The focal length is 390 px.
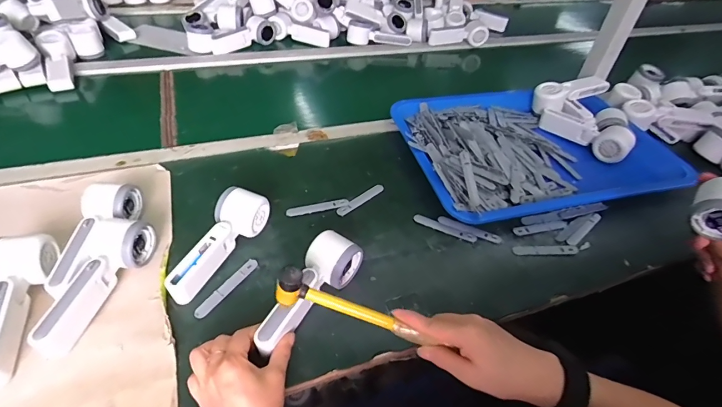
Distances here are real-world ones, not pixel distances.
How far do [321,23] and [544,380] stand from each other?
985 mm

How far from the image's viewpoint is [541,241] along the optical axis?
1.947 feet

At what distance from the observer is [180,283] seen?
453 mm

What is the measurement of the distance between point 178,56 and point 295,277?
77.3 cm

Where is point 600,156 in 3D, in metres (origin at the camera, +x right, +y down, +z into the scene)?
(0.458, -0.090, 0.747)

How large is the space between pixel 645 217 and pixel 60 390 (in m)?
0.796

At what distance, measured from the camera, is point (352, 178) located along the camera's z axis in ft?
2.124

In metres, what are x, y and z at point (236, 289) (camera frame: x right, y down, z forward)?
(-0.154, 0.106, 0.483)

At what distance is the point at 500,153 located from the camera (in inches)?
26.79

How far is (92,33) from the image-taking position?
0.882 metres

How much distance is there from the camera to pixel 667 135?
2.770 ft

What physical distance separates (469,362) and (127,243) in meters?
0.408

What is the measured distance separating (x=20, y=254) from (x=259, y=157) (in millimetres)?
342

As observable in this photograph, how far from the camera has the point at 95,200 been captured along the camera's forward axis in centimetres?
50.7

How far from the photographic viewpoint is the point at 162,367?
41.2 cm

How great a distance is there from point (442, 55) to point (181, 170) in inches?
31.68

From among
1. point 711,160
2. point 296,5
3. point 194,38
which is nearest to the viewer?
point 711,160

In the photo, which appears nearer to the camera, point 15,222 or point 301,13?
point 15,222

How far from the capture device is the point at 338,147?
0.710 metres

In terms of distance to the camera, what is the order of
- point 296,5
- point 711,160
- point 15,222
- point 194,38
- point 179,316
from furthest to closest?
1. point 296,5
2. point 194,38
3. point 711,160
4. point 15,222
5. point 179,316

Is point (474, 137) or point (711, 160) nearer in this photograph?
point (474, 137)

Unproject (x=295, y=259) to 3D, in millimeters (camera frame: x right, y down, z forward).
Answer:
(-90, 76, 534)

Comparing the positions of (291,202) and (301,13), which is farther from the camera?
(301,13)
